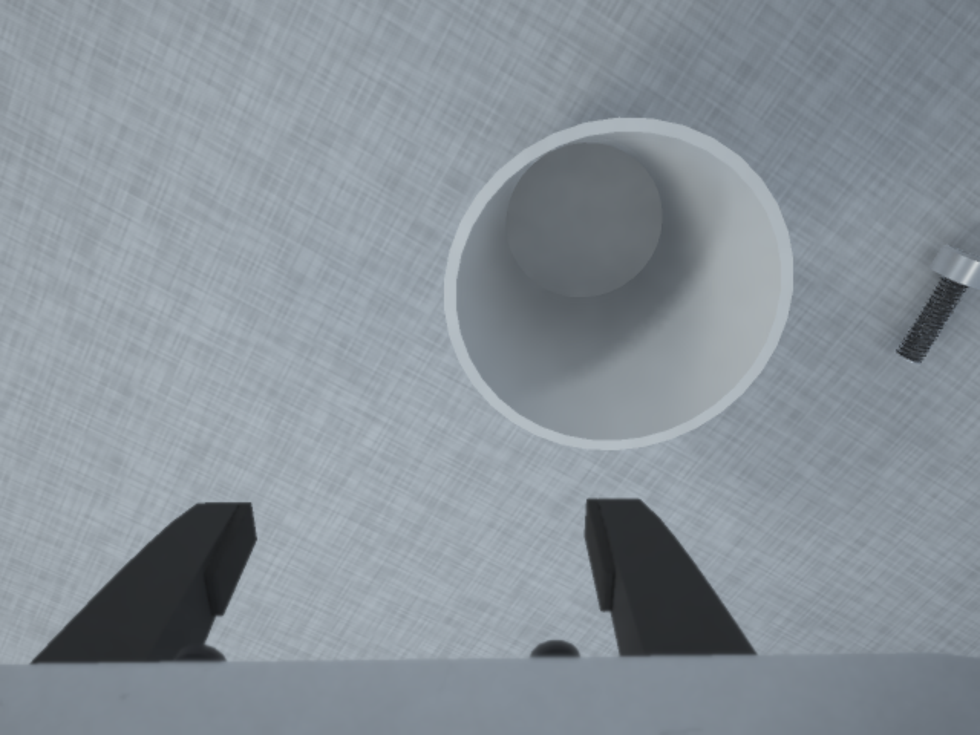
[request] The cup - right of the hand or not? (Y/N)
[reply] Y
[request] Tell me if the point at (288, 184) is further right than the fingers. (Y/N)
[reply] N
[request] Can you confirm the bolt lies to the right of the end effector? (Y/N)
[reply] Y
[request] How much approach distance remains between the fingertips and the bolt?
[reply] About 14.4 cm
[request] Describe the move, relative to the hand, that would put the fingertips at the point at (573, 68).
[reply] 4.1 cm to the right, 6.4 cm up, 15.9 cm forward
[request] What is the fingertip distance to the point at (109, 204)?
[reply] About 20.5 cm
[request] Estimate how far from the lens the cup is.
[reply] About 26.9 cm
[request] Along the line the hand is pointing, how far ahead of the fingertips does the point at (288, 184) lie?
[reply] About 16.3 cm
